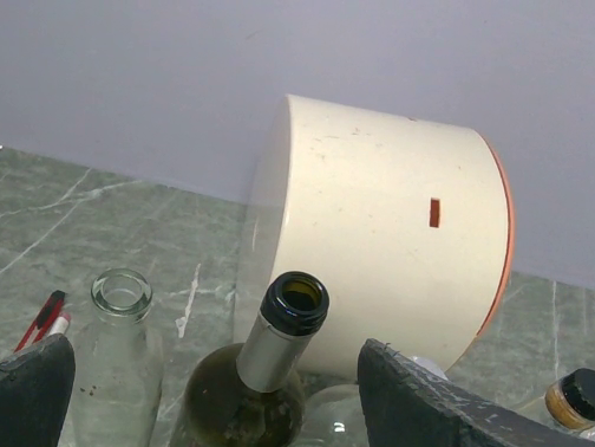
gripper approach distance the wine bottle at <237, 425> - 4.0 cm
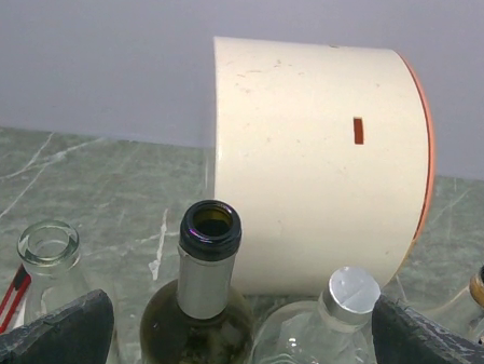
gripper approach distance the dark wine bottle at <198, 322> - 5.5 cm
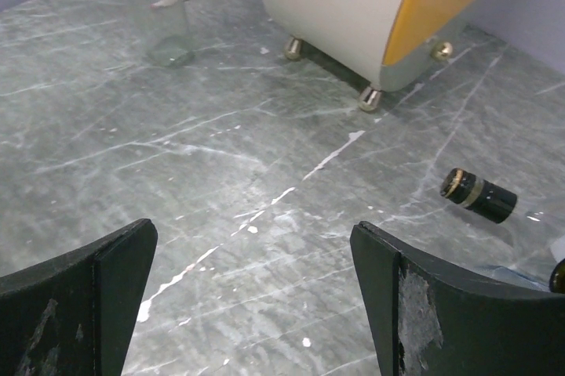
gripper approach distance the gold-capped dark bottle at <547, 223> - 10.8 cm
